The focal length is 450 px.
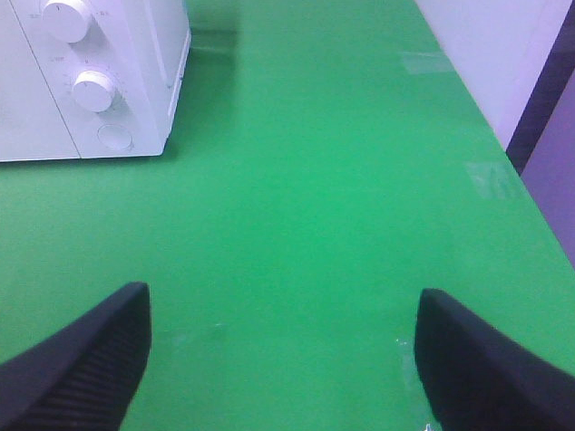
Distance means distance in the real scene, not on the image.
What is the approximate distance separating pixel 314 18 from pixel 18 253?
58.9 centimetres

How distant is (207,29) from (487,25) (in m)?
0.432

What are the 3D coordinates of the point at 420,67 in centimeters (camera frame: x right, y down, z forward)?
(19.6, -21.9, 66.5)

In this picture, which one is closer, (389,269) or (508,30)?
(389,269)

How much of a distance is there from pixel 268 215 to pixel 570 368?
0.955ft

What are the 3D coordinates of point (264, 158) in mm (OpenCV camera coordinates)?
(-27, -67, 530)

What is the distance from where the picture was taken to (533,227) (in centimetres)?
45.9

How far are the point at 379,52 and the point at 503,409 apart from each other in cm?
68.5

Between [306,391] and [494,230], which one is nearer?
[306,391]

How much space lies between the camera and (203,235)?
45.3cm

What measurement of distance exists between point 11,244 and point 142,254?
0.131 metres

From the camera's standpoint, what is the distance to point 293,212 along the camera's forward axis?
0.474m

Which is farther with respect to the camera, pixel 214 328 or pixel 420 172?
pixel 420 172

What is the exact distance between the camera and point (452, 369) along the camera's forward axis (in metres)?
0.103

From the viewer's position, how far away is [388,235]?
0.452 metres

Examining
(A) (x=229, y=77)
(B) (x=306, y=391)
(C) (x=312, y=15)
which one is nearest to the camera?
(B) (x=306, y=391)

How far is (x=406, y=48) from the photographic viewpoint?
70.2 cm

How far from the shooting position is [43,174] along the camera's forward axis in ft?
1.689

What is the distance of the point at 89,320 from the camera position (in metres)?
0.095

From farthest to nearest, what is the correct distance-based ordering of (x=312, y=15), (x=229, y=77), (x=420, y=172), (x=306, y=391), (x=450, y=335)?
(x=312, y=15), (x=229, y=77), (x=420, y=172), (x=306, y=391), (x=450, y=335)

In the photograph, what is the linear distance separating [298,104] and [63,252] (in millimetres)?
337

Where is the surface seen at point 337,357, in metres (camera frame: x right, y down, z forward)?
(0.040, 0.113, 0.369)

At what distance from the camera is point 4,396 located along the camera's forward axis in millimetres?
70
